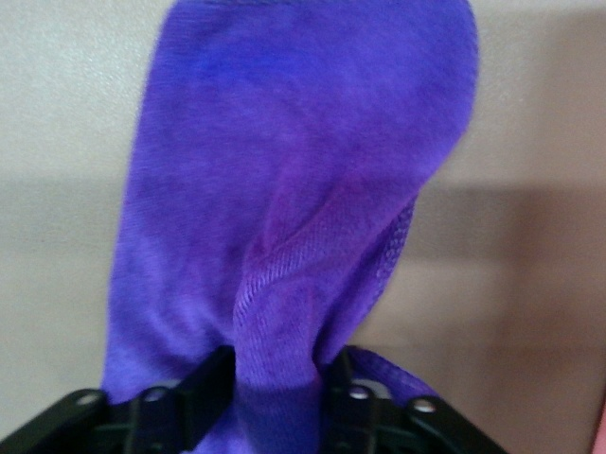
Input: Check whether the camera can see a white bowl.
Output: No
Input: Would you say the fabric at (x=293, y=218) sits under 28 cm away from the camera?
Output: Yes
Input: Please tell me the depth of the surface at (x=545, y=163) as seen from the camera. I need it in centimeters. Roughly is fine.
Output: 14 cm
